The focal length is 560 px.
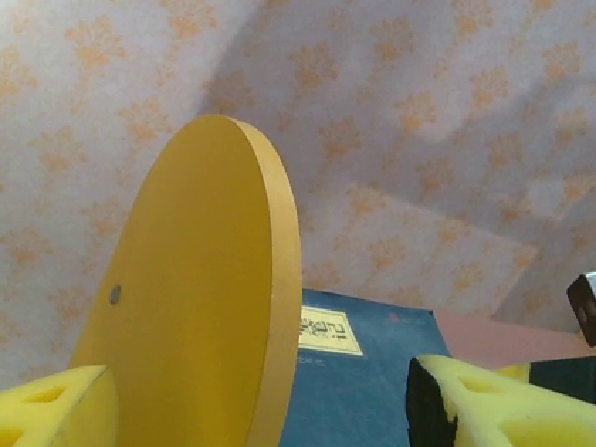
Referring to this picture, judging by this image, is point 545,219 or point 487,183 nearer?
point 487,183

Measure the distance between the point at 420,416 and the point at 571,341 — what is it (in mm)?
568

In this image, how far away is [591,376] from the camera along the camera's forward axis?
0.308m

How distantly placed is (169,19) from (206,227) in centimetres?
36.2

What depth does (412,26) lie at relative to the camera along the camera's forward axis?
0.596 metres

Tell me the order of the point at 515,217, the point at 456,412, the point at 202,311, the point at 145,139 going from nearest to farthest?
the point at 456,412 < the point at 202,311 < the point at 145,139 < the point at 515,217

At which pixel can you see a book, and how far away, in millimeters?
(361, 407), 282 millimeters

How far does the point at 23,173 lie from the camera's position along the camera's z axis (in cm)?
56.4

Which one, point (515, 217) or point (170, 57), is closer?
point (170, 57)

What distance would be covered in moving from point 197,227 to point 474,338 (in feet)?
1.035

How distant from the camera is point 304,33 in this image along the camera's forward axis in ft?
1.863

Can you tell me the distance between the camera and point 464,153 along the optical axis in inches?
27.68

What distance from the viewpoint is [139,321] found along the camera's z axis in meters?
0.280

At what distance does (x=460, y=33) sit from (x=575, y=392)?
0.430 m

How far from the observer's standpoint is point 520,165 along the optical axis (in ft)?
2.417

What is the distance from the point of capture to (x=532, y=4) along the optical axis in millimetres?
621

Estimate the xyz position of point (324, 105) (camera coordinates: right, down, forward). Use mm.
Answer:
(29, -131, 617)

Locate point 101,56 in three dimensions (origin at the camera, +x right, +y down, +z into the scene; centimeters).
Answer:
(-19.2, -16.4, 52.4)
